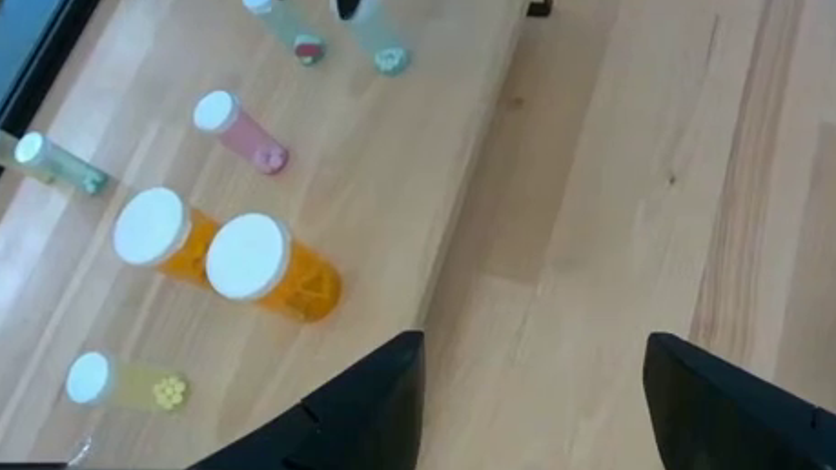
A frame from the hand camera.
Report the depth value at the white cap at [246, 263]. Answer in centimeters. Reply in plain English. From the viewpoint of this photo, the white cap at [246, 263] is 29.4 centimetres away.
